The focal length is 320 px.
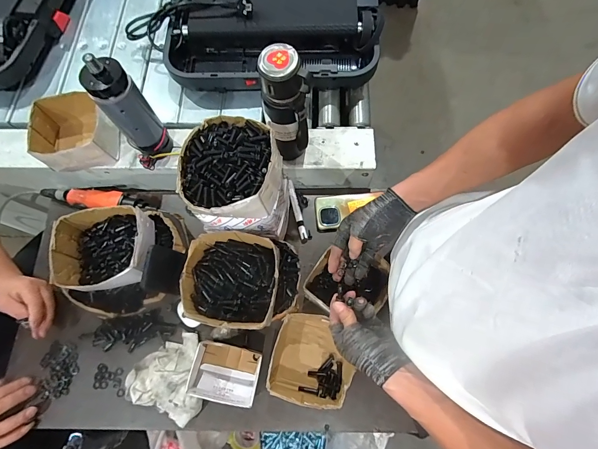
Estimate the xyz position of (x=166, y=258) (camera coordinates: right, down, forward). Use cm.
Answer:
(-23.9, 6.2, 58.0)

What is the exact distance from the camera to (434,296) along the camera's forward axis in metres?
0.382

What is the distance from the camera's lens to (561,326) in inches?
9.39

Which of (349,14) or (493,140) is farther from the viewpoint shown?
(349,14)

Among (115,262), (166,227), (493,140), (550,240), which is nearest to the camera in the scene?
(550,240)

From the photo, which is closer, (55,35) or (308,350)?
(308,350)

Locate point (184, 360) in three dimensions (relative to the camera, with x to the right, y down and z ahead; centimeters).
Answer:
(-22.0, 26.2, 61.7)

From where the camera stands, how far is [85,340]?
0.658m

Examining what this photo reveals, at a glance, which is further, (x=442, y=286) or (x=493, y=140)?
(x=493, y=140)

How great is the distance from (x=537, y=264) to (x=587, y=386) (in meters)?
0.089

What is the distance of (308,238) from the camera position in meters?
0.693

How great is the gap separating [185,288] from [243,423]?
0.914 ft

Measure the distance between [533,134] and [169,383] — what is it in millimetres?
695

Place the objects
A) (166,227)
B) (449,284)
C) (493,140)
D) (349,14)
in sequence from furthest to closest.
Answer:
1. (349,14)
2. (166,227)
3. (493,140)
4. (449,284)

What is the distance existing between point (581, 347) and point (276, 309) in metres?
0.451

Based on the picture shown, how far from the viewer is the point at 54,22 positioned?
31.34 inches

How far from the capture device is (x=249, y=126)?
0.500m

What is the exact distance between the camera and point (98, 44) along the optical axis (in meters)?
0.800

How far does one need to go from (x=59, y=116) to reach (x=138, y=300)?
0.455 meters

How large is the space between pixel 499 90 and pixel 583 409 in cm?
173.8

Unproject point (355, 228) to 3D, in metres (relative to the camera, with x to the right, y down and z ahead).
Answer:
(0.087, 0.007, 0.497)

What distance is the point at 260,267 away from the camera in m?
0.553

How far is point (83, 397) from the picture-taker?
2.041 ft
